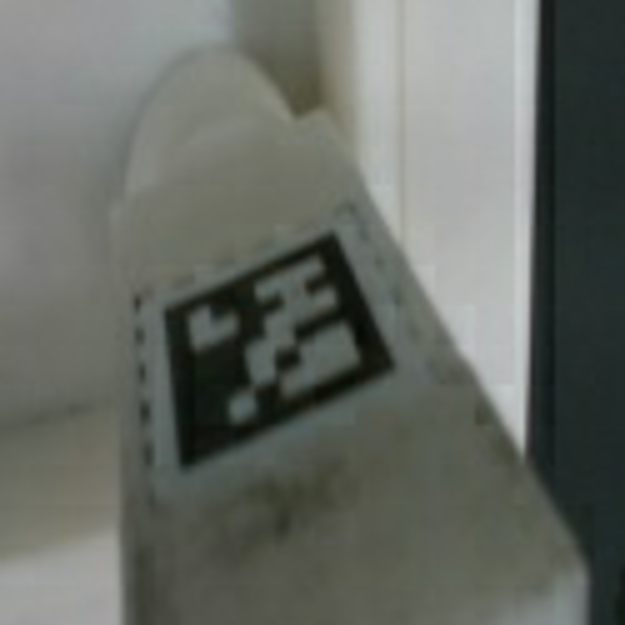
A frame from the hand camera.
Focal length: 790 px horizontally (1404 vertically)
- Order pixel x=182, y=97 and pixel x=482, y=472 by distance to the camera: which is closest?
(A) pixel x=182, y=97
(B) pixel x=482, y=472
- (B) pixel x=482, y=472
- Order pixel x=112, y=72 and pixel x=357, y=377 by distance to the camera: which is closest?
(A) pixel x=357, y=377
(B) pixel x=112, y=72
- (A) pixel x=357, y=377
- Order pixel x=477, y=227 and pixel x=267, y=552 by distance to the camera: which is closest?
(A) pixel x=267, y=552
(B) pixel x=477, y=227
- (A) pixel x=267, y=552
- depth of pixel x=47, y=612
(A) 25.4 cm
(B) 5.8 cm
(C) 12.1 cm
(D) 53.1 cm
- (C) 12.1 cm
